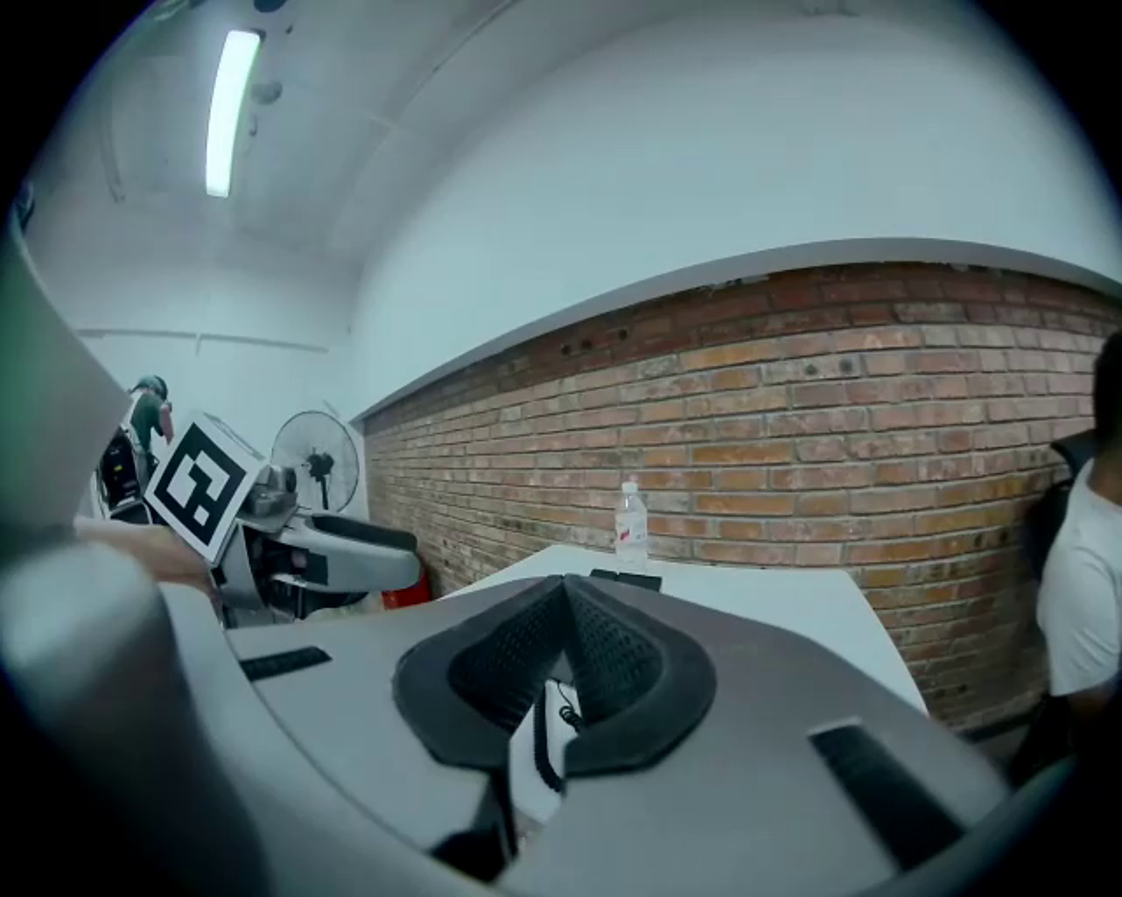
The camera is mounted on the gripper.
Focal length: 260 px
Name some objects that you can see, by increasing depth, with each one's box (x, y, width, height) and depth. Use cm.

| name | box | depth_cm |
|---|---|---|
| clear plastic bottle | [615, 480, 34, 95] | 52.9 |
| red bucket | [382, 566, 49, 44] | 126.0 |

